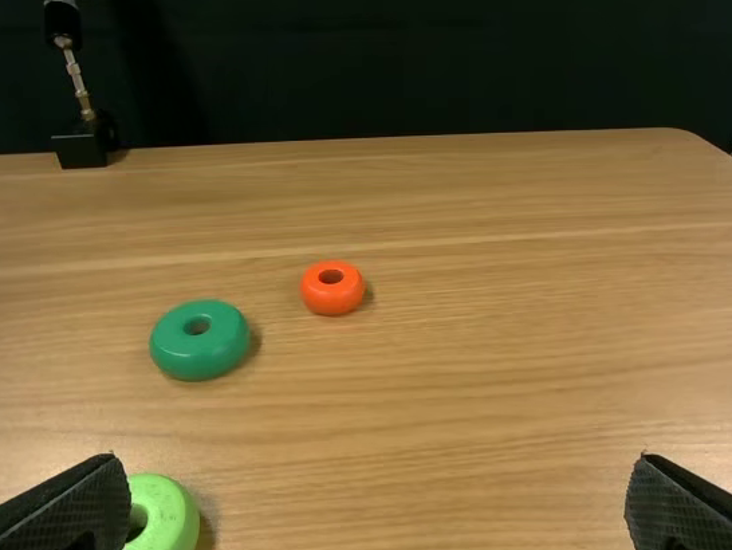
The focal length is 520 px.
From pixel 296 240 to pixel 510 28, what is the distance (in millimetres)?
447

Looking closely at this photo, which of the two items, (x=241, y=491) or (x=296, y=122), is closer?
(x=241, y=491)

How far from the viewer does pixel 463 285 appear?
1.243ft

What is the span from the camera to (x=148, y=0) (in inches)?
24.72

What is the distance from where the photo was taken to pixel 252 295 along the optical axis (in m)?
0.370

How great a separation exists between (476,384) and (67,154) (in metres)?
0.480

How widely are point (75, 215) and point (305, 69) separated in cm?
35.3

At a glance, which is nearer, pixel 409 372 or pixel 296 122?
pixel 409 372

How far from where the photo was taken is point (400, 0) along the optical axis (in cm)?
64.6

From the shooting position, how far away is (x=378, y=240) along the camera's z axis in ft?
1.407

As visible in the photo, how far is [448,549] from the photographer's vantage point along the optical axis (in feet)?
0.727

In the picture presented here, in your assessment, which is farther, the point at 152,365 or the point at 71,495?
the point at 152,365

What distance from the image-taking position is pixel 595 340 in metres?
0.330

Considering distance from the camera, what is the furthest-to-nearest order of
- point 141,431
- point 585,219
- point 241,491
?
point 585,219 → point 141,431 → point 241,491

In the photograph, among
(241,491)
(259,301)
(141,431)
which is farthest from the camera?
(259,301)

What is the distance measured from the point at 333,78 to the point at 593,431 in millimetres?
564

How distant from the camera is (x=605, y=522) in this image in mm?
231

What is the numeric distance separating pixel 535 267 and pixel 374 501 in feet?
0.752

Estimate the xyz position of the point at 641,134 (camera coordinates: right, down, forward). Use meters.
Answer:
(0.331, -0.169, 0.622)

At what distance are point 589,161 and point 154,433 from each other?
0.495m

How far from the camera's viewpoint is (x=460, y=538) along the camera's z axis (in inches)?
8.88

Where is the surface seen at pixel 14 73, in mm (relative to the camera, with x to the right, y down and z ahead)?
(-437, -251, 656)

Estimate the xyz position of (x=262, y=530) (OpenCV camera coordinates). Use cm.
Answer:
(-4.7, 11.5, 22.9)
